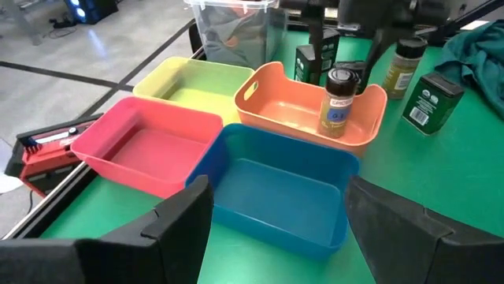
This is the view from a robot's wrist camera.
Query: Relative to the orange bin @ 279,102, how far left/right, up/down and forward/back is the cap @ 342,81, using the camera's directions? I need it in m.
Result: Right: 0.073 m, then up: 0.006 m, then back: 0.138 m
Query: I'm curious, is the cap @ 342,81 narrower than 0.03 m?
Result: No
